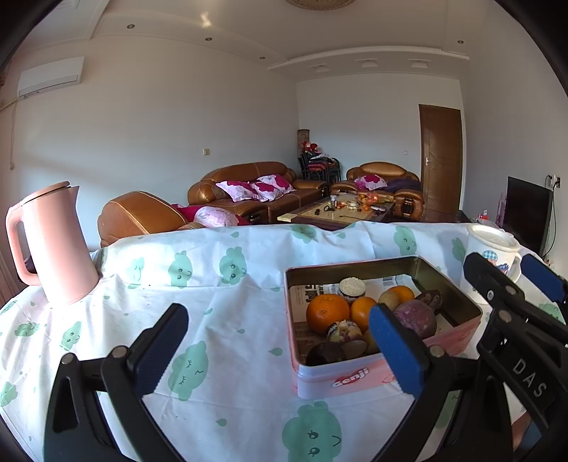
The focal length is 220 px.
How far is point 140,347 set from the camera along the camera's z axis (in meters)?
0.063

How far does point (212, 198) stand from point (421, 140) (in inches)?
150.47

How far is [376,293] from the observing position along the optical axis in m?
0.270

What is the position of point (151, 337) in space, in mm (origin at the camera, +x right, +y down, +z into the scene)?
(-50, 37, 69)

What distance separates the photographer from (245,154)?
321.9cm

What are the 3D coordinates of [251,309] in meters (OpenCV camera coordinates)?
(-0.032, 0.083, 0.263)

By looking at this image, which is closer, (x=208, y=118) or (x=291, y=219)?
(x=291, y=219)

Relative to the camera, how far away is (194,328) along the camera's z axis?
231mm

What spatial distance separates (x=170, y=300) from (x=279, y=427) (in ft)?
0.770

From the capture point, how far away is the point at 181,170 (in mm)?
2408

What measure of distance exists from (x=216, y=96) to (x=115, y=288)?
125.11 inches

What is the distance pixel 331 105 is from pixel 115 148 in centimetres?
400.3

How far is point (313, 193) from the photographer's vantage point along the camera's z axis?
3.219 meters

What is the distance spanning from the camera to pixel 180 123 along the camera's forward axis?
7.279 feet

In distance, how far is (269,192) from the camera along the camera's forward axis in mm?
2739

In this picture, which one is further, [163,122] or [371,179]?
[371,179]

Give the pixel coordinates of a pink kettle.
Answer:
(53, 245)

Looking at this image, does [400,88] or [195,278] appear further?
[400,88]
